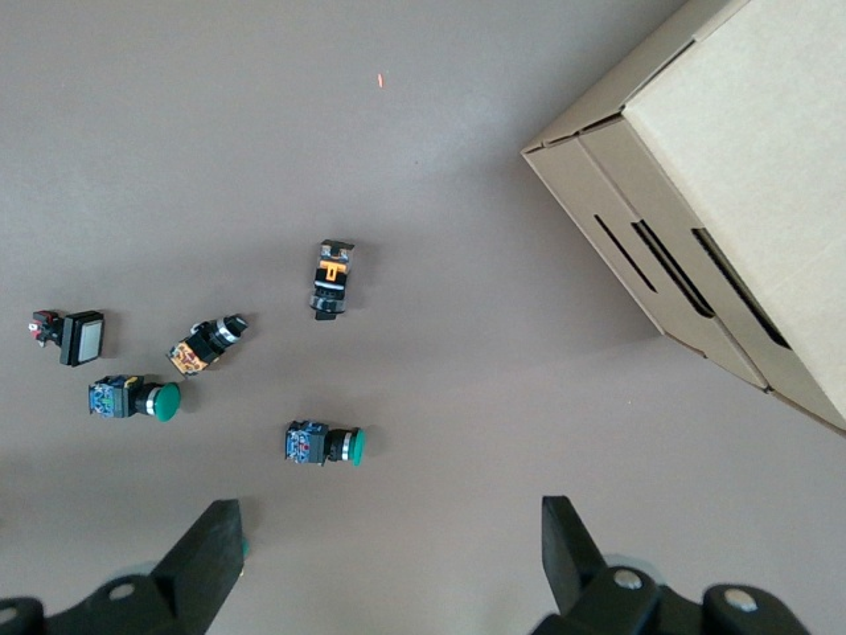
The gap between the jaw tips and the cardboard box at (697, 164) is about 215 mm.
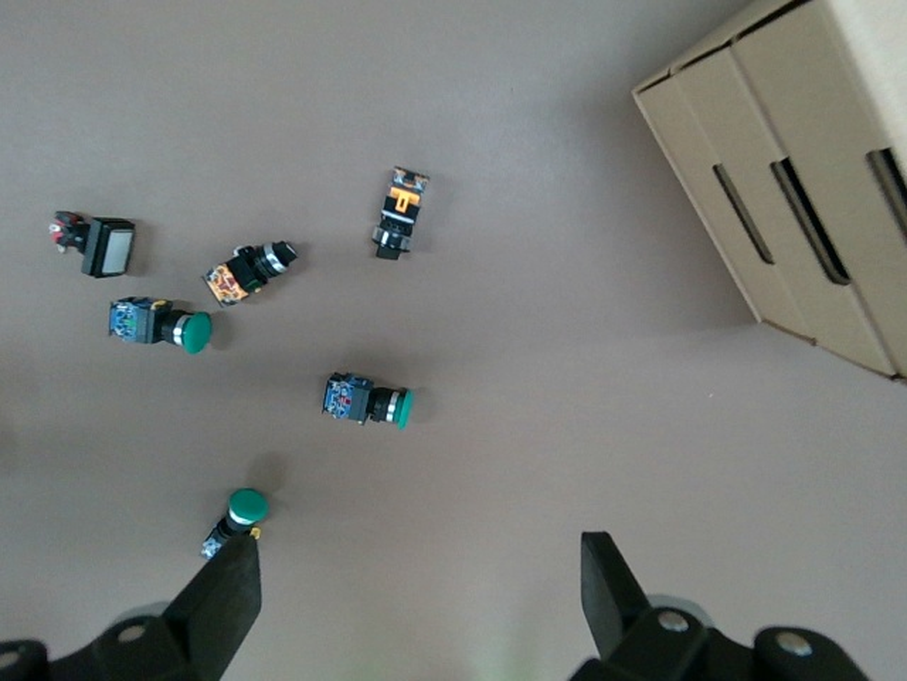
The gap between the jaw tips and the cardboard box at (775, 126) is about 291 mm.
